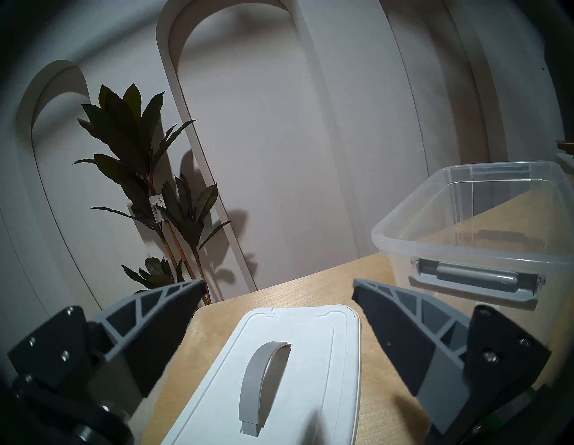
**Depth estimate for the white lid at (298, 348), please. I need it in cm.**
29.2 cm

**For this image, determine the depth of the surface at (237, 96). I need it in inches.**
49.9 in

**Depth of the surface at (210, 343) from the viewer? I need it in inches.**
14.5 in

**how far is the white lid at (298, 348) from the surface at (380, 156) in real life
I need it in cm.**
122.2 cm

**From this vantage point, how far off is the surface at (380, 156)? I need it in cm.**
123.2 cm

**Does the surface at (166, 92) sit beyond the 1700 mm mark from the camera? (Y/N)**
N

